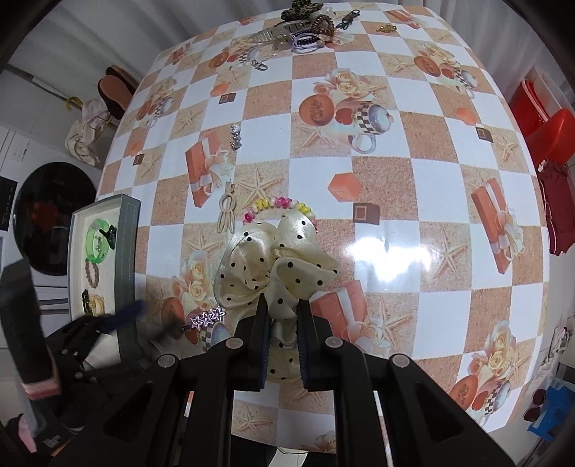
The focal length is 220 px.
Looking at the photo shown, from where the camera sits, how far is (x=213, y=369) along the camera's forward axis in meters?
0.06

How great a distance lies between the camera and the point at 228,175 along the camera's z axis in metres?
0.24

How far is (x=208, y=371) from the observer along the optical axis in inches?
2.38

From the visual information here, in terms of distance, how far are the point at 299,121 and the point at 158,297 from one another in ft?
0.90

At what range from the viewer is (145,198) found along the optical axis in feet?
0.90

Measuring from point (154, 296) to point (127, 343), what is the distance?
0.10 meters

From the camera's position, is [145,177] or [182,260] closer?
[182,260]

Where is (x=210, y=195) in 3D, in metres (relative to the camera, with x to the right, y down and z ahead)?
(-0.082, -0.056, 0.241)

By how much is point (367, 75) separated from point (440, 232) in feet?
0.71

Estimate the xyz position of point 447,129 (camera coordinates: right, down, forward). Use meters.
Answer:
(0.191, -0.133, 0.175)

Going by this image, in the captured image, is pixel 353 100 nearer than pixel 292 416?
No

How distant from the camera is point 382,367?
0.214 feet

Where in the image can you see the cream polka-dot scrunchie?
(276,266)

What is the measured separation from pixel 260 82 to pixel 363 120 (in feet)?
0.52

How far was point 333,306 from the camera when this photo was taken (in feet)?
0.63

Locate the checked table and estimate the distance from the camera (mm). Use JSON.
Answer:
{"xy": [449, 201], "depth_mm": 170}

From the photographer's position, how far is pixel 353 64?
0.22m

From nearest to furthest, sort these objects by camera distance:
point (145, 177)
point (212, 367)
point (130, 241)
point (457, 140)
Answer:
point (212, 367)
point (457, 140)
point (130, 241)
point (145, 177)

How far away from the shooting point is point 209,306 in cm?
22.4
